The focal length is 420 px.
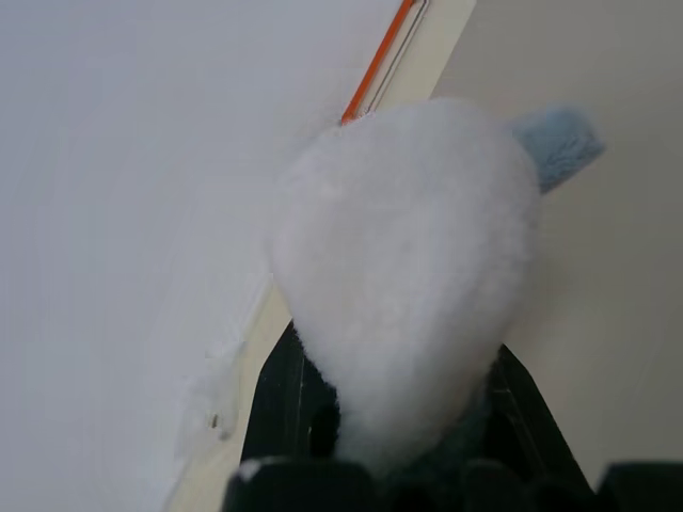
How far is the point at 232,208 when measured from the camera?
1.920ft

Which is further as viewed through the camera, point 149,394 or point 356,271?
point 149,394

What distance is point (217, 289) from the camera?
611 millimetres

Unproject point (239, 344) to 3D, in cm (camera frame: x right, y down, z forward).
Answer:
(-15.2, 12.8, 63.0)

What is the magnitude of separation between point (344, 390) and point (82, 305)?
61.1 cm

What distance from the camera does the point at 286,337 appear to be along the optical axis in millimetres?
69

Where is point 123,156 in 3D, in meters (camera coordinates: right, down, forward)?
(-0.272, -0.127, 0.523)

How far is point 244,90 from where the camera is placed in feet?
1.792

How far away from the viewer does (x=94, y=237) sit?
21.29 inches

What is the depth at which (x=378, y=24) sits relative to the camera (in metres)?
0.569

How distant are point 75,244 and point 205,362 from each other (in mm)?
241

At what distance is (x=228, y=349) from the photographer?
2.075 ft

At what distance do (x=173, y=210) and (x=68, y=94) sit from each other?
17.4 cm

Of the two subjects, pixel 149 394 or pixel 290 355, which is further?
pixel 149 394

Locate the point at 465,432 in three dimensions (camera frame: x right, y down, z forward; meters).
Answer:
(0.019, 0.026, 0.063)

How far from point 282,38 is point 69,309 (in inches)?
17.89

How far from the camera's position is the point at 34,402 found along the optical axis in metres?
0.584

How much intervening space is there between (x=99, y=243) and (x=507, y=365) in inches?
23.09

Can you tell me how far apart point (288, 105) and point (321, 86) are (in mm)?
52

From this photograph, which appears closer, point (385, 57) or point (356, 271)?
point (356, 271)

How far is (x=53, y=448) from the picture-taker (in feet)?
2.013
